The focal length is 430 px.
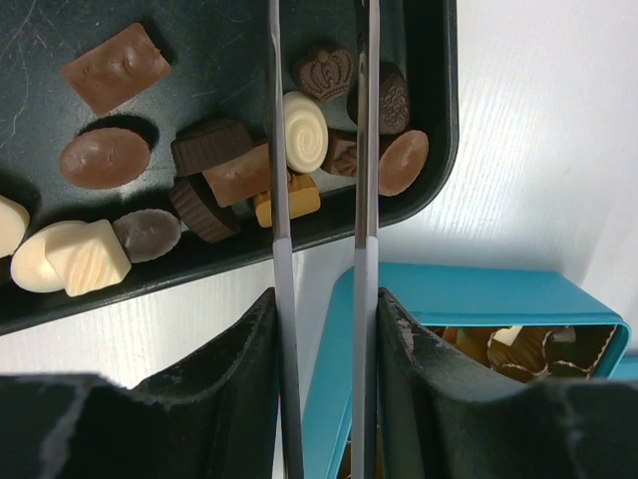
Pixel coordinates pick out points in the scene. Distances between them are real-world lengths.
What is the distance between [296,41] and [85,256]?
0.430 ft

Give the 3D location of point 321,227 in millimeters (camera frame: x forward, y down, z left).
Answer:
(218, -6, -1)

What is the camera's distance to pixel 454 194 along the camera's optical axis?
0.252 meters

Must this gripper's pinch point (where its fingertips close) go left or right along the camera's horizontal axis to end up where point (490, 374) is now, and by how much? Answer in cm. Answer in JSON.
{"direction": "right", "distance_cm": 2.8}

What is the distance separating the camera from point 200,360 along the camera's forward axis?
86mm

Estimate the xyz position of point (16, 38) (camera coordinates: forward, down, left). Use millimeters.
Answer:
(170, -78, 117)

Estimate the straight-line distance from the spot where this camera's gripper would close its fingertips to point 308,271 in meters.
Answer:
0.101

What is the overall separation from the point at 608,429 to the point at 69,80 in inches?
7.61

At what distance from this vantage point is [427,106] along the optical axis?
0.210 meters

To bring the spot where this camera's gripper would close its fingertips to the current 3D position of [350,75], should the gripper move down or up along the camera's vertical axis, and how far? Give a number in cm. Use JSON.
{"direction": "up", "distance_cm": 9.3}

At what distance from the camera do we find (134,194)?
205 millimetres

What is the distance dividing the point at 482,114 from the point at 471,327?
0.425 ft

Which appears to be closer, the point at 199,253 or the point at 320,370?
the point at 199,253

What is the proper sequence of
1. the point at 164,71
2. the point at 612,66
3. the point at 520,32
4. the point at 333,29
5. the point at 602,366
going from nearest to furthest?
1. the point at 164,71
2. the point at 333,29
3. the point at 520,32
4. the point at 612,66
5. the point at 602,366

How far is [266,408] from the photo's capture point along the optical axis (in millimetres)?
106

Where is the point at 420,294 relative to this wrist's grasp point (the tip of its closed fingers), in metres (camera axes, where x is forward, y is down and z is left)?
(0.083, 0.011, -0.052)

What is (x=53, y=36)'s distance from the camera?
0.172m

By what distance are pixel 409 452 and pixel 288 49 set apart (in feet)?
0.566

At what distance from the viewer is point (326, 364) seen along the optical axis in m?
0.262

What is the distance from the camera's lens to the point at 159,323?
0.787 ft

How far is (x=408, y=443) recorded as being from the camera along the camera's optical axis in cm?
8.1

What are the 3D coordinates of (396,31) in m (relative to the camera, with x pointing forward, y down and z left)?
(0.202, -0.098, -0.037)

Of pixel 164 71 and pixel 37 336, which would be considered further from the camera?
pixel 37 336

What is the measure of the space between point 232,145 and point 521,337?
0.220 m

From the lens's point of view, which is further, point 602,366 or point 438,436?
point 602,366

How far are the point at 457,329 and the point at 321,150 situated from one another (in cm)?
14.6

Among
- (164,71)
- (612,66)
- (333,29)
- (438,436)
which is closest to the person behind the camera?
(438,436)
